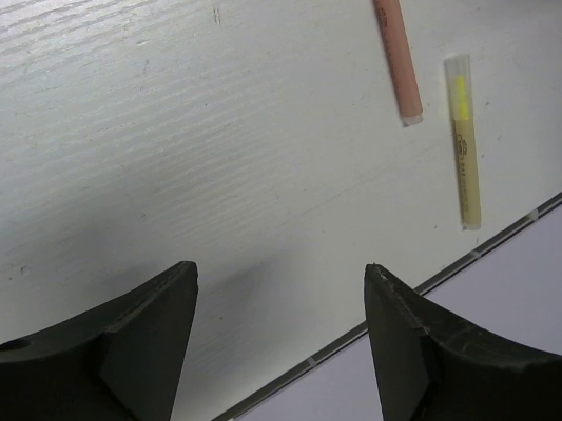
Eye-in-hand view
Question: What's the range from the camera to the point at (336,402)?
A) 11.1 in B) 6.1 in
Answer: A)

Question: between the point at (259,418) and the point at (66,275) which is further from camera
A) the point at (66,275) B) the point at (259,418)
Answer: B)

Question: Which is nearest the camera out of the point at (135,328) and the point at (191,408)?
A) the point at (191,408) B) the point at (135,328)
Answer: B)

Question: please estimate depth for the point at (264,182)
A) 84.9 in B) 39.8 in C) 18.6 in D) 8.7 in
Answer: D)

Question: Is the point at (238,4) out past 10 in from the camera?
A) Yes B) No
Answer: B)

Question: How much is the distance from the point at (135,328) to the point at (238,4)?
A) 6.3 in B) 3.1 in
Answer: A)

